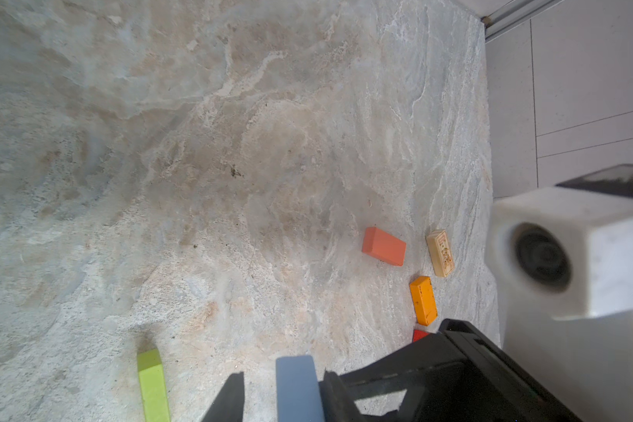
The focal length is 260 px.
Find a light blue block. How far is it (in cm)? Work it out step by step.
Position in the image: (299, 404)
Endpoints: (276, 406), (322, 404)
Apparent span = √((322 - 276)² + (406 - 404)²) = 46 px
Physical span ≈ 1.4 cm
Distance = focal length · physical span / apparent span = 260 · 1.4 / 46 = 7.9 cm
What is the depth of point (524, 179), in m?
0.509
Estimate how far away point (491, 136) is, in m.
0.544
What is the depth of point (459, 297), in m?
0.429
